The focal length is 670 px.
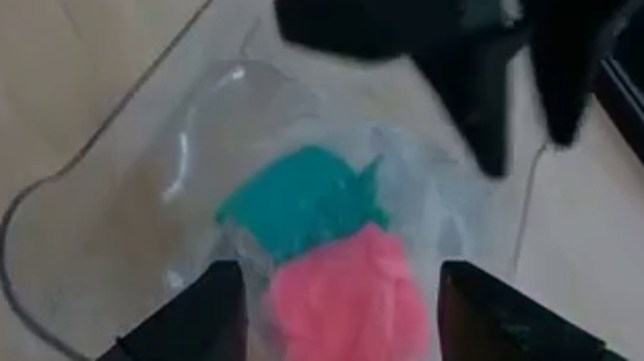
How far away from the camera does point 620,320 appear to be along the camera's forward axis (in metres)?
0.427

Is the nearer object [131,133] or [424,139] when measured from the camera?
[131,133]

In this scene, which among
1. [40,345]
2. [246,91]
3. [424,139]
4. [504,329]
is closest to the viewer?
[504,329]

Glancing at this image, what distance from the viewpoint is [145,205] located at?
1.042ft

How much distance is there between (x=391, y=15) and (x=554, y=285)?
0.263 metres

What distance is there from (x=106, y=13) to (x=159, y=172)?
0.340 ft

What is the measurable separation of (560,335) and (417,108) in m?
0.371

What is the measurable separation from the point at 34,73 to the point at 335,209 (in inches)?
6.60

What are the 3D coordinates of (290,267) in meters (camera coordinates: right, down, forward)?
(-0.014, 0.035, 0.274)

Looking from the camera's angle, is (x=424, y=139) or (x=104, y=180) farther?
(x=424, y=139)

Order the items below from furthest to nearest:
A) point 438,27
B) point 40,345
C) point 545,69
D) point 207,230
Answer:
point 207,230 → point 545,69 → point 40,345 → point 438,27

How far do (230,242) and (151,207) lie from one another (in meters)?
0.043

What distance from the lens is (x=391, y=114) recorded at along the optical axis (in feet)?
1.403

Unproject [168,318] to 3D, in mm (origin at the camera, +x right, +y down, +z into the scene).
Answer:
(-19, 17, 80)

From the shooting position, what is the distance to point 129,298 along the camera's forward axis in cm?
29.1

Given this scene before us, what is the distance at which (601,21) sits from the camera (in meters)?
0.270

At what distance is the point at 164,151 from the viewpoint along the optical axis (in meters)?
0.337

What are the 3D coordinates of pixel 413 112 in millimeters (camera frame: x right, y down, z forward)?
(58, -44, 438)

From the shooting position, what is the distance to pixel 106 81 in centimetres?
34.2

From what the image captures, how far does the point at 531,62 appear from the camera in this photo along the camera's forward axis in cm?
29.8

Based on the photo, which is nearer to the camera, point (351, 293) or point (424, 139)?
point (351, 293)

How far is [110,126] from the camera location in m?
0.330
